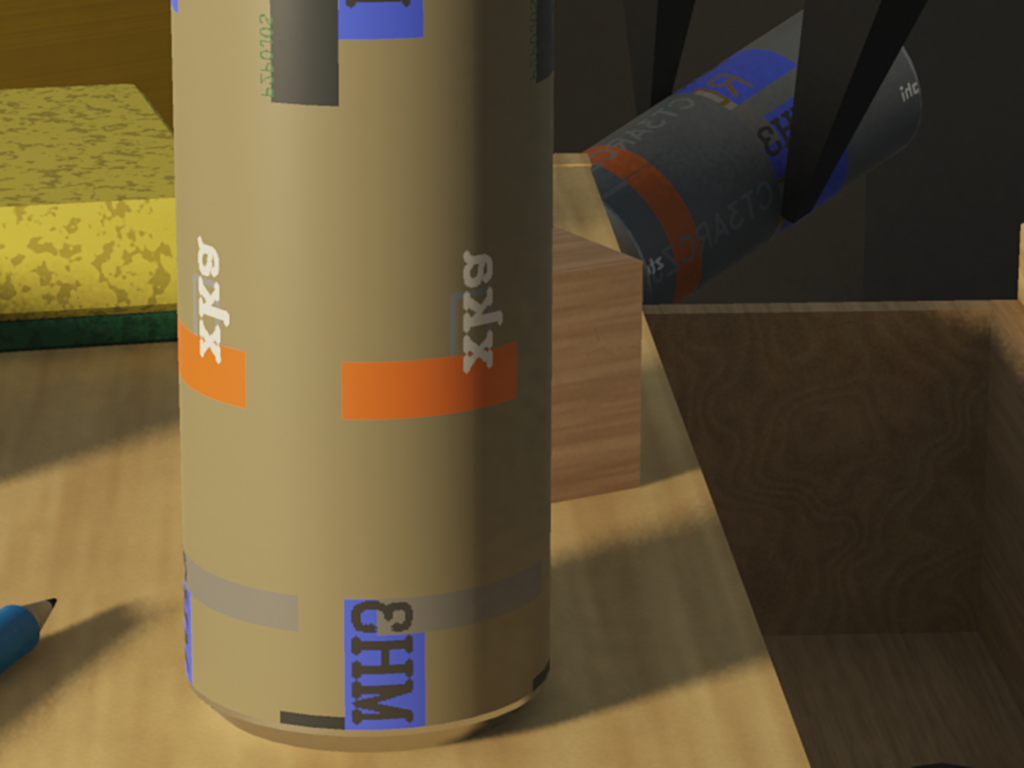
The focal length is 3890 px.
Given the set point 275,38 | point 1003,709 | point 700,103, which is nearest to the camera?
point 275,38

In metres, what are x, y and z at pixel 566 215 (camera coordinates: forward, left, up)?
(0.852, -0.012, 0.037)

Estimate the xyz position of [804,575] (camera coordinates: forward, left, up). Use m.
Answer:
(0.913, -0.069, -0.045)

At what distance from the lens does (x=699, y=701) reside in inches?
22.36

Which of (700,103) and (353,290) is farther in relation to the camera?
(700,103)

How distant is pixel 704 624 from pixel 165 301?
18.5 centimetres

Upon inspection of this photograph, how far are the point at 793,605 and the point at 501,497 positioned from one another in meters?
0.381

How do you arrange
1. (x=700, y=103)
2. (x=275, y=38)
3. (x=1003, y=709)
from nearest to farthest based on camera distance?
(x=275, y=38), (x=1003, y=709), (x=700, y=103)

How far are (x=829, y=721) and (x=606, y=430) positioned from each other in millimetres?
222

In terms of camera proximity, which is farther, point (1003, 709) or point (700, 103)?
point (700, 103)

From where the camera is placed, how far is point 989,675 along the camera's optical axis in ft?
2.926

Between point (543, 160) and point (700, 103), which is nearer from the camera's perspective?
point (543, 160)

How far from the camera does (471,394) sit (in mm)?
534

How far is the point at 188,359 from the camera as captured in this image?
545 mm

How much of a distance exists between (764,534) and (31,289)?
232 mm

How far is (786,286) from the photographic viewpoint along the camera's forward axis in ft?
6.755

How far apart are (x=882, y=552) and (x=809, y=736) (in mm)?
72

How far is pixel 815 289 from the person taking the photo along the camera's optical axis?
2040 millimetres

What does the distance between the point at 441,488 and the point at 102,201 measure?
224 mm

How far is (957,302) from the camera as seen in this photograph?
2.964 ft

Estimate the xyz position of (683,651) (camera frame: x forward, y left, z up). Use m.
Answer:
(0.588, -0.026, -0.040)

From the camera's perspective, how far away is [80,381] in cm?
72.7

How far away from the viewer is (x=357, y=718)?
542mm
